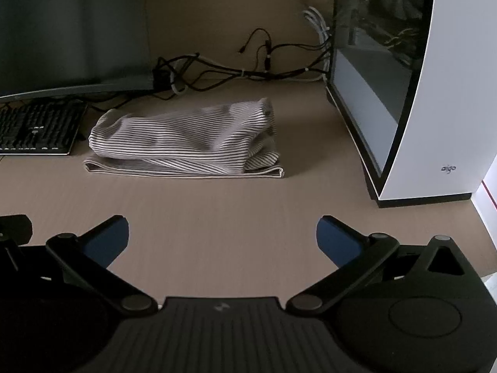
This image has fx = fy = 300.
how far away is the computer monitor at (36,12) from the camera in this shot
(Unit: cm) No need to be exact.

44 cm

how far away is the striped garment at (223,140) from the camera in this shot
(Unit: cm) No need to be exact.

41 cm

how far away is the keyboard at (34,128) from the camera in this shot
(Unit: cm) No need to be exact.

53 cm

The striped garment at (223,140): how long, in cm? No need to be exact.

29 cm

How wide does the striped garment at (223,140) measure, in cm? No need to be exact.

10 cm

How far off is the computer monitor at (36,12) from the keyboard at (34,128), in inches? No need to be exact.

9 in

